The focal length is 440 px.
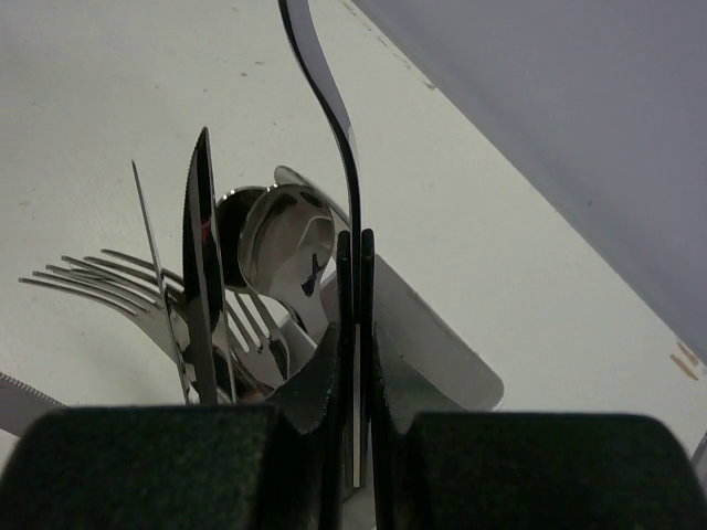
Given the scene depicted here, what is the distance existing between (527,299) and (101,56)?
45.1cm

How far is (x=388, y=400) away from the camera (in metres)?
0.081

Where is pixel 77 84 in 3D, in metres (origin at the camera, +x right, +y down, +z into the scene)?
(-0.247, -0.163, 0.372)

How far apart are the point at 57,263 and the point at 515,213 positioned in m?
0.403

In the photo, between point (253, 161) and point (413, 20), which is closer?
point (253, 161)

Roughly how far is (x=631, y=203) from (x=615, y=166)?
43mm

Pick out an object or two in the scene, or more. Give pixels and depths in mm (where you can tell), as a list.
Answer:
- container (433, 345): 208 mm
- dark knife blade (202, 243): 127 mm
- fork (331, 110)
- spoon (287, 237): 156 mm

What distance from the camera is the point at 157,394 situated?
0.896 feet

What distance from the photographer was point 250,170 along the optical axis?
1.247 feet

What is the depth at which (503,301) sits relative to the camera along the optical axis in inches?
15.32

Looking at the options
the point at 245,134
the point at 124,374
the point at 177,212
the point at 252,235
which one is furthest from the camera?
the point at 245,134

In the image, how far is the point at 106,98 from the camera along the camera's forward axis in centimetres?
37.3

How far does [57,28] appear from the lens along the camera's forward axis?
39.6cm

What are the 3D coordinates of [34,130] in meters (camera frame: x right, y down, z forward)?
(-0.259, -0.111, 0.339)

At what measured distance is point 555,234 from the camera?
45.2 cm

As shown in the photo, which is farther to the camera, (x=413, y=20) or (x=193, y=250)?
(x=413, y=20)

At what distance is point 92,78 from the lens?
0.379 m

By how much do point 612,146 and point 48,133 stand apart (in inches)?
20.25
